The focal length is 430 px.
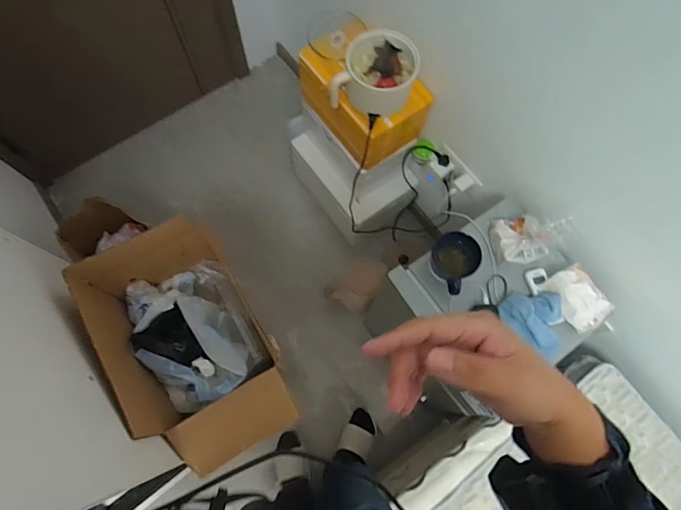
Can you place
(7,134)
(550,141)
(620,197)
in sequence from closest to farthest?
(620,197)
(550,141)
(7,134)

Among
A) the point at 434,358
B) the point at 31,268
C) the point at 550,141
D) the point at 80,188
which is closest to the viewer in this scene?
the point at 434,358

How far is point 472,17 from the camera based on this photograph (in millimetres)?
1091

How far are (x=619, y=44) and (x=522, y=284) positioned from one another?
0.520 metres

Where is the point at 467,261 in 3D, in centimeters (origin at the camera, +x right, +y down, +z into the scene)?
(27.6, 1.5, 93.4)

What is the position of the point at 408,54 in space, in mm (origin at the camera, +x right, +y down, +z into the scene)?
(169, -500, 1075)

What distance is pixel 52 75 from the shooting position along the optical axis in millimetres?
1554

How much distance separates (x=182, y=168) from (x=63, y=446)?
1.374 metres

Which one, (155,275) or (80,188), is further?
(80,188)

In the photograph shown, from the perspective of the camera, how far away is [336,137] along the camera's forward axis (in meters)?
1.308

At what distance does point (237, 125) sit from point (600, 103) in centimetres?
144.3

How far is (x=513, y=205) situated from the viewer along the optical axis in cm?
101.8

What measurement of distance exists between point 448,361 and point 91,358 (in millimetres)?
698

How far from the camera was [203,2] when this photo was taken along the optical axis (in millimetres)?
1582

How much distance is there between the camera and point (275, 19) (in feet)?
6.330

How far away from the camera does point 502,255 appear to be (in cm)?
96.7

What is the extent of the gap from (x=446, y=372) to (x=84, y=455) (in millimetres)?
843

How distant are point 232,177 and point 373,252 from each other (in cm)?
75.6

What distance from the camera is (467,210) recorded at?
1.284 m

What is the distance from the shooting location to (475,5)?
1072mm

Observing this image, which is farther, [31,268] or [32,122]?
[32,122]

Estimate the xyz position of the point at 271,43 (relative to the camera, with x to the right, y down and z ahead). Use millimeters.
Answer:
(-318, -979, 1993)

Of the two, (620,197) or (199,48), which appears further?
(199,48)
